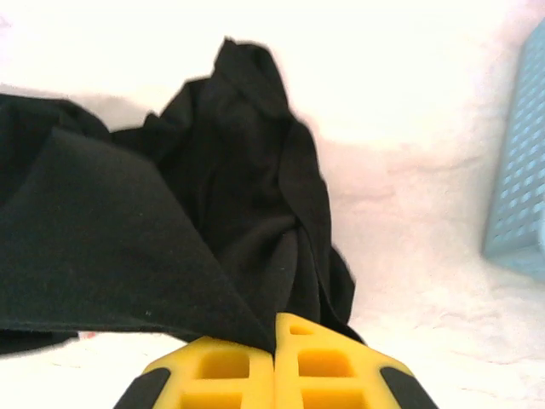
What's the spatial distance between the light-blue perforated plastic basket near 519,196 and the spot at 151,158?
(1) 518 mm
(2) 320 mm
(2)
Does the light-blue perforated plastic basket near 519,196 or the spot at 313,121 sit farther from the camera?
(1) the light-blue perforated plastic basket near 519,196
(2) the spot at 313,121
(2)
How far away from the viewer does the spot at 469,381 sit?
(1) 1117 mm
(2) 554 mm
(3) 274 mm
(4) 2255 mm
(3)
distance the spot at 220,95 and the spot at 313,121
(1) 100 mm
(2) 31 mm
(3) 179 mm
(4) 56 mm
(1)
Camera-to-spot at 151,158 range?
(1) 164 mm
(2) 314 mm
(2)
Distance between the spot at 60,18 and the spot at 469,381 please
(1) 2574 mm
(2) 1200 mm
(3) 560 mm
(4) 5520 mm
(3)
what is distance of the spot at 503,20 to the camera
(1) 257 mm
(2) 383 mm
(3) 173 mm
(2)
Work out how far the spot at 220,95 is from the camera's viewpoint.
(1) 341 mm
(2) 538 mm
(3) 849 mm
(1)
